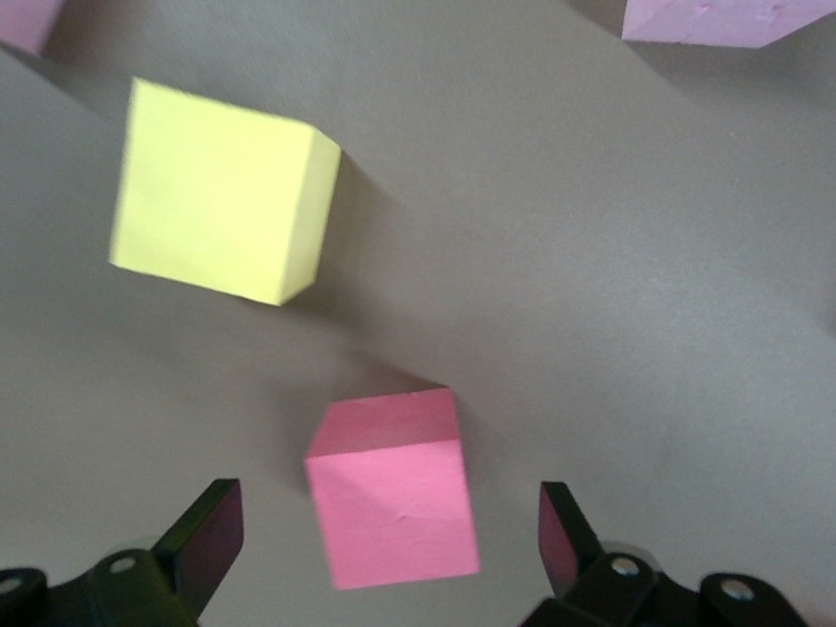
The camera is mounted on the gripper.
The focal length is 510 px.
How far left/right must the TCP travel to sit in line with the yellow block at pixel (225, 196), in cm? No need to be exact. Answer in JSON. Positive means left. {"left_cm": 6}
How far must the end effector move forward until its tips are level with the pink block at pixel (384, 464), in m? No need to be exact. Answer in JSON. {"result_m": 0.03}
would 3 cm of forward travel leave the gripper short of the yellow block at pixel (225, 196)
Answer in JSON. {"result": false}
